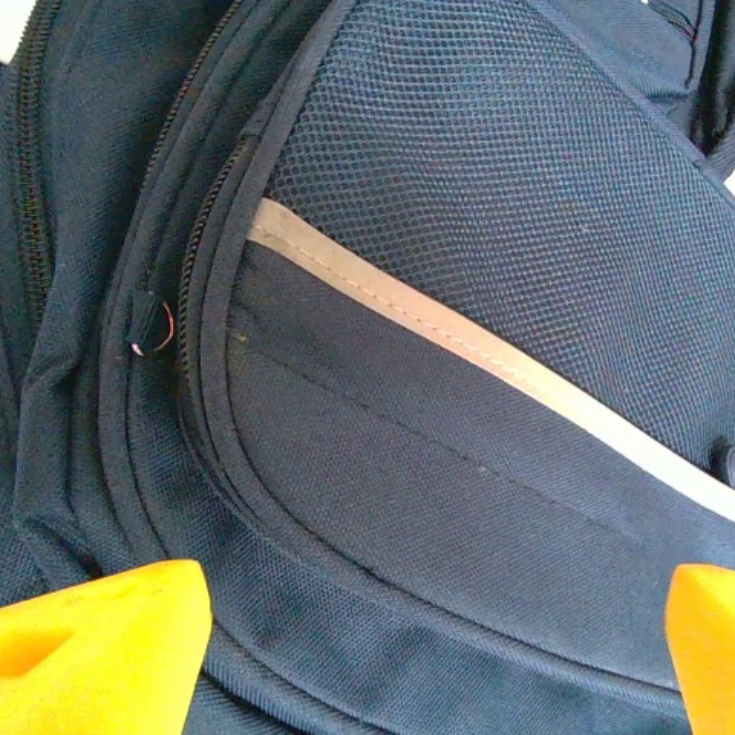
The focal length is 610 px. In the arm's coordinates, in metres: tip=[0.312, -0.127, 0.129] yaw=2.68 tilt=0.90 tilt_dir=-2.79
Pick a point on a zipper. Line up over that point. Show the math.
Zipper: pixel (37, 245)
Where the gripper would land: (301, 556)
Offset right in the picture ≈ -0.049 m
Offset up in the picture ≈ 0.066 m
Picture right, in the arm's axes = (cos(yaw), sin(yaw)) = (cos(2.68), sin(2.68)) = (-0.895, 0.445)
Picture up, in the arm's axes = (-sin(yaw), cos(yaw)) = (-0.445, -0.895)
Move = offset right * picture right + offset up * picture up = -0.049 * (-0.895, 0.445) + 0.066 * (-0.445, -0.895) = (0.014, -0.081) m
New position = tip + move = (0.312, -0.127) + (0.014, -0.081) = (0.326, -0.208) m
Distance to move = sqrt(0.014^2 + (-0.081)^2) = 0.082 m
Lined up before moving (within 0.02 m)? 0.082 >= 0.02, so no
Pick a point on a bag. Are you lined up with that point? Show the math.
Bag: pixel (411, 325)
Where the gripper would land: (301, 556)
Offset right in the picture ≈ 0.019 m
Offset up in the picture ≈ 0.050 m
Picture right, in the arm's axes = (cos(yaw), sin(yaw)) = (cos(2.68), sin(2.68)) = (-0.895, 0.445)
Picture up, in the arm's axes = (-sin(yaw), cos(yaw)) = (-0.445, -0.895)
Move = offset right * picture right + offset up * picture up = 0.019 * (-0.895, 0.445) + 0.050 * (-0.445, -0.895) = (-0.039, -0.036) m
New position = tip + move = (0.312, -0.127) + (-0.039, -0.036) = (0.273, -0.163) m
Distance to move = sqrt((-0.039)^2 + (-0.036)^2) = 0.053 m
Lined up (within 0.02 m)? 0.053 >= 0.02, so no
